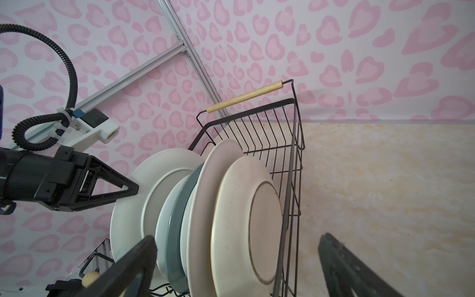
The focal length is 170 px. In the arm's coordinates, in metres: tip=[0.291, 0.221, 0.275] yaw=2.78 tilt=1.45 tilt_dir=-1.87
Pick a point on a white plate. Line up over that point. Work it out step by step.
White plate: pixel (154, 169)
Going straight down, the gripper lands: below the image
Offset right in the image ≈ -0.186 m
Offset up in the image ≈ 0.193 m
Image right, in the arm's axes = (cos(yaw), sin(yaw)) = (cos(2.78), sin(2.78)) = (-0.935, 0.354)
Image up, in the arm's axes = (-sin(yaw), cos(yaw)) = (-0.354, -0.935)
Move = offset right * image right + offset up * image up = -0.186 * (-0.935, 0.354) + 0.193 * (-0.354, -0.935) = (0.106, -0.246) m
Goal = tip + move = (0.291, 0.221) + (0.106, -0.246) = (0.397, -0.025) m
Distance to move = sqrt(0.106^2 + (-0.246)^2) = 0.268 m
Lined up already (within 0.02 m)? 0.268 >= 0.02, so no
